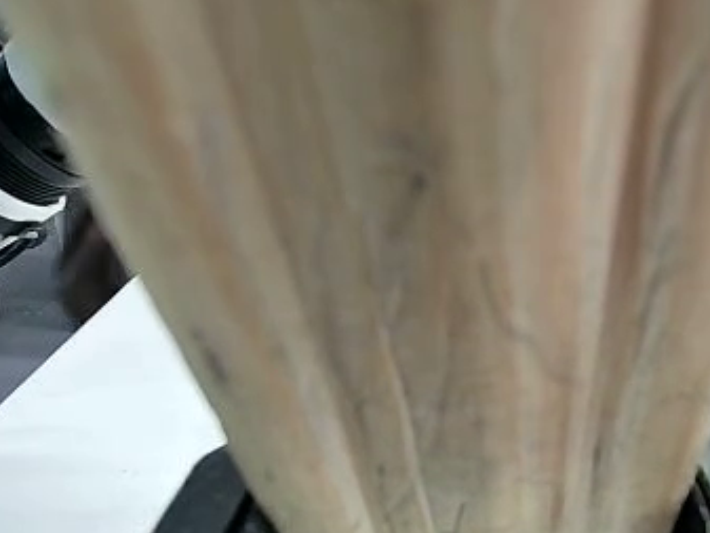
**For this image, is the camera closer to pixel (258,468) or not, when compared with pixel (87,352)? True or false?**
true

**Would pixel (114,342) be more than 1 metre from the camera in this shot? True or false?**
false

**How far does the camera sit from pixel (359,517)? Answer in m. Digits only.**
0.061

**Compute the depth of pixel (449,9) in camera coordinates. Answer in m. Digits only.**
0.042

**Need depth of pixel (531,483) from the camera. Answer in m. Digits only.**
0.056

